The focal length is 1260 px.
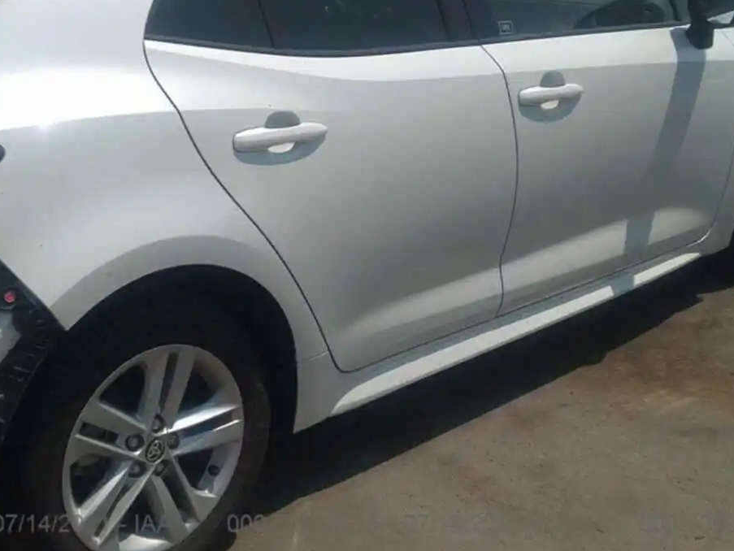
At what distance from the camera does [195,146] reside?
9.95 feet

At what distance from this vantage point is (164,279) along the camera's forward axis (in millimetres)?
2995

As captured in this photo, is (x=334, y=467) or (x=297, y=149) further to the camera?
(x=334, y=467)

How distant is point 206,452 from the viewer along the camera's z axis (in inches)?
131

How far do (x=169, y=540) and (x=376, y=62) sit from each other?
143cm

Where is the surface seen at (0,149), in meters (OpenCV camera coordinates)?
(-0.80, -0.28, 2.67)

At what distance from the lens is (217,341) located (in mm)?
3182

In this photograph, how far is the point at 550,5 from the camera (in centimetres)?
424

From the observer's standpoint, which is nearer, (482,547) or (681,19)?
(482,547)

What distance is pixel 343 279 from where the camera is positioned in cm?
348

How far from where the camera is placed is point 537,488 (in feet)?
12.8

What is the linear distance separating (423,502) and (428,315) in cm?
55

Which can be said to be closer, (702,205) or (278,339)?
(278,339)

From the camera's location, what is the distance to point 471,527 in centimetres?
368

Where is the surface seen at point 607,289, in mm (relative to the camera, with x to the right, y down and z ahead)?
(828, 47, 4517)

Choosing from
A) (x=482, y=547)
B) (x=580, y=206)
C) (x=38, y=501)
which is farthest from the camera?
(x=580, y=206)

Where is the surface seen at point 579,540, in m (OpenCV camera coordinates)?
(0.59, 0.74, 3.64)

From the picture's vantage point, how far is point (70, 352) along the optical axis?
9.35 ft

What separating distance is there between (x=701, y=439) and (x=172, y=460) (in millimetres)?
1863

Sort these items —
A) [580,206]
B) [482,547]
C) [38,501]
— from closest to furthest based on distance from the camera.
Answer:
[38,501]
[482,547]
[580,206]

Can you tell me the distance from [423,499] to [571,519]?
1.39 feet

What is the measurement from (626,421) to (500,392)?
44cm

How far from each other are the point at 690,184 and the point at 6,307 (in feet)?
9.35
